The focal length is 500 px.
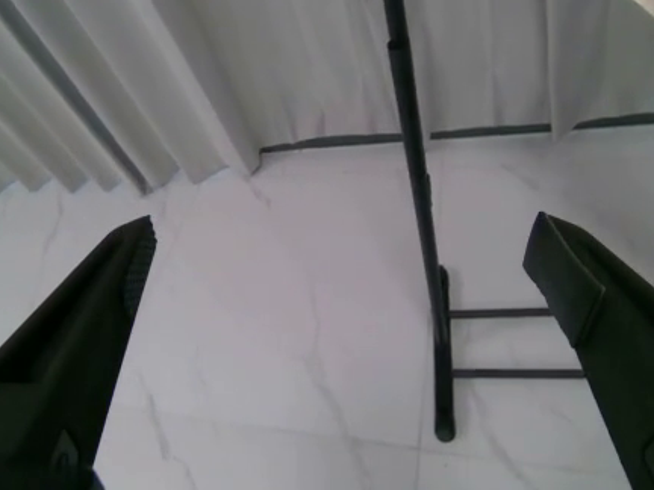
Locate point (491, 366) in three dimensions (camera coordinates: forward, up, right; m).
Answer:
(1.052, -0.258, 0.344)

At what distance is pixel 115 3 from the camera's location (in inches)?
47.66

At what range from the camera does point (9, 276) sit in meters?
1.594

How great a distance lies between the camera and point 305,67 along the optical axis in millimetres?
1426

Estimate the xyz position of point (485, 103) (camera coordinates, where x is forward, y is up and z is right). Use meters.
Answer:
(1.417, 0.402, 0.447)

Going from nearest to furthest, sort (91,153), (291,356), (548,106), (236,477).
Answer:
(236,477) < (291,356) < (548,106) < (91,153)

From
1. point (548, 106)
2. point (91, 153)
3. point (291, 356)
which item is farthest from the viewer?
point (91, 153)

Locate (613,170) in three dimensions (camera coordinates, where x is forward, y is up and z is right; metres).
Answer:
(1.285, 0.191, 0.731)

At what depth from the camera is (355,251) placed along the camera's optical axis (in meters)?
1.330

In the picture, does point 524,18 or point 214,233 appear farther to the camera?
point 214,233

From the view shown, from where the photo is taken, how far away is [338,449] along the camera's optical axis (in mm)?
1016

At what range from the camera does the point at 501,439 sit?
959 mm

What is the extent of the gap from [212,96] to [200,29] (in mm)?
180

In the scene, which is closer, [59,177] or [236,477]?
[236,477]

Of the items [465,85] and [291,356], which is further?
[465,85]

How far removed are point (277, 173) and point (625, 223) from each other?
97.5cm

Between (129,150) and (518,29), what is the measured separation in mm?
1171

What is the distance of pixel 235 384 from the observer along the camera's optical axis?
116.2cm

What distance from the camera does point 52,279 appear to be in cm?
152.8

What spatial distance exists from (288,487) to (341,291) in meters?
0.478

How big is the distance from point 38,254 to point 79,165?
33.6 centimetres

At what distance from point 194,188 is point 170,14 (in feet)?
1.900

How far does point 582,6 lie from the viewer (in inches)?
45.97
